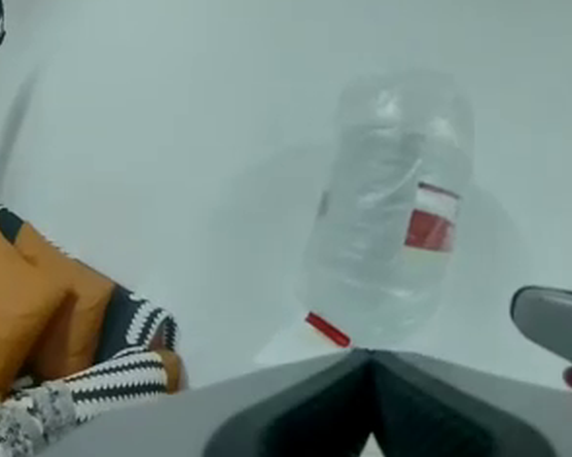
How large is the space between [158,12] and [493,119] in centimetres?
125.9

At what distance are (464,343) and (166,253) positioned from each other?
34.81 inches

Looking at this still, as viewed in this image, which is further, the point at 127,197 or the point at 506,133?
the point at 127,197

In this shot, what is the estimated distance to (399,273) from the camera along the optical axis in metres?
0.413

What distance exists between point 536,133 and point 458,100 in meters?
0.373

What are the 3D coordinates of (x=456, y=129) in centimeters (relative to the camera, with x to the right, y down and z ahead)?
(26.4, -16.1, 39.4)

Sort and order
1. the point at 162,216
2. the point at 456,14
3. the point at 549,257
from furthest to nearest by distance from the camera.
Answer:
the point at 162,216
the point at 456,14
the point at 549,257

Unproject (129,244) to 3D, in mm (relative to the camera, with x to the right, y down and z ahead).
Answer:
(-531, 55, 999)

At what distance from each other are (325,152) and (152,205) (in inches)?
23.12

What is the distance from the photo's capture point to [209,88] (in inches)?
34.96

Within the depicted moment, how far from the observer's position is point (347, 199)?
0.444 m

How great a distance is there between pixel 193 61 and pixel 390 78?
2.523 ft

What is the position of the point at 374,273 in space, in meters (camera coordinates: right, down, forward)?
(0.130, 0.069, 0.424)

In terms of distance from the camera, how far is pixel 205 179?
0.883m

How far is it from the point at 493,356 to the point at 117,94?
149.5 centimetres

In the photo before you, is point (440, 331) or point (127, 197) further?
point (127, 197)

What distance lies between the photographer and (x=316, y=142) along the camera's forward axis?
0.753m

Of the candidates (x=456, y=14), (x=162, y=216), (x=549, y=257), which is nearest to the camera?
(x=549, y=257)

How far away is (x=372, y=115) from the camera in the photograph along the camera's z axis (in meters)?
0.420

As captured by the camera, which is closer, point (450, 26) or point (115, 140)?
point (450, 26)

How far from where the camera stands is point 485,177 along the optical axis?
1.912 ft

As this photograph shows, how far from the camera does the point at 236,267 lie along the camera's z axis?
84.2 centimetres

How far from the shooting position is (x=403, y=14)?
0.660 meters
